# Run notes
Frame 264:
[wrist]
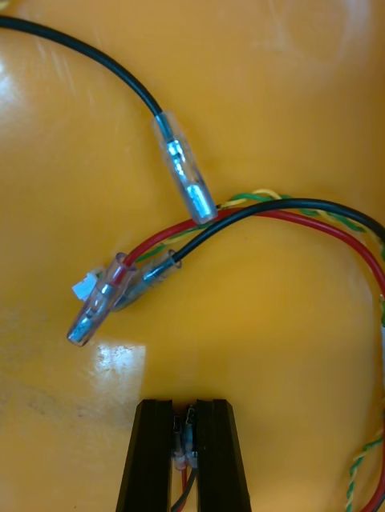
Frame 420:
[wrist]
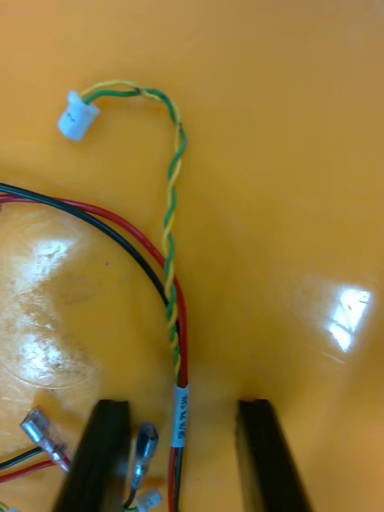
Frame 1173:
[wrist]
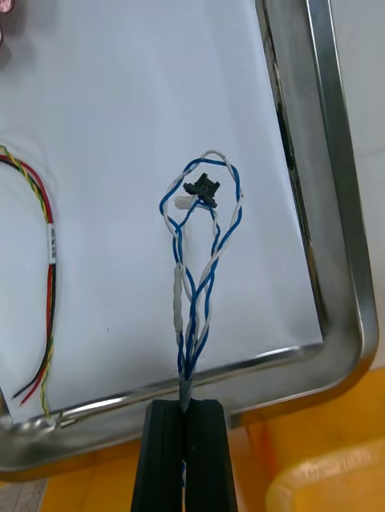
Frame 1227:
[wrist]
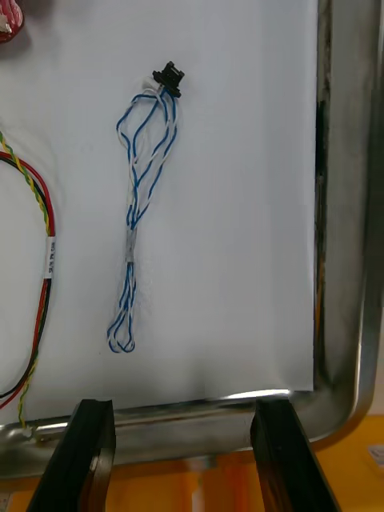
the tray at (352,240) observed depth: 15.3 centimetres
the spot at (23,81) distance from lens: 14.4 centimetres
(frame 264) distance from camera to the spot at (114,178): 6.8 centimetres
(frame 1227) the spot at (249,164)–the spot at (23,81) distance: 11.4 centimetres
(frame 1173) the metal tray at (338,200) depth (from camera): 15.9 centimetres
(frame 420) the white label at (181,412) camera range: 9.5 centimetres
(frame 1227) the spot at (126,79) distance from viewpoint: 14.6 centimetres
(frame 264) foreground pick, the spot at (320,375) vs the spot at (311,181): the spot at (311,181)
